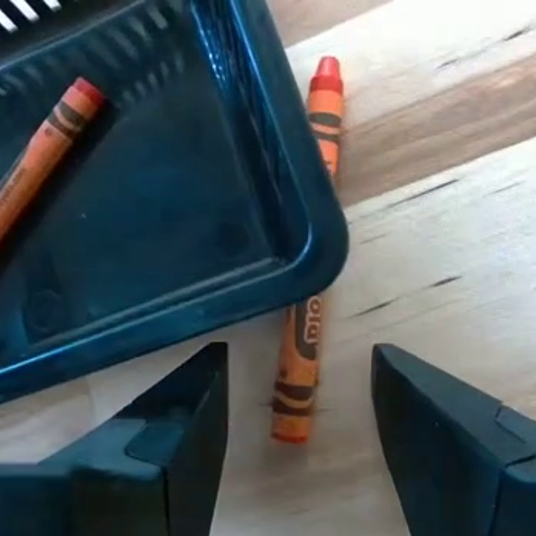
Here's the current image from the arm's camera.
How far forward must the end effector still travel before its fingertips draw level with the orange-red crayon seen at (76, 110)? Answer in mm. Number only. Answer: 37
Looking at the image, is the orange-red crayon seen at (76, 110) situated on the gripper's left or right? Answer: left
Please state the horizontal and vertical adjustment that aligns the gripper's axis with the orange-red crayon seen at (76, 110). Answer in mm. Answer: left: 57, up: 53
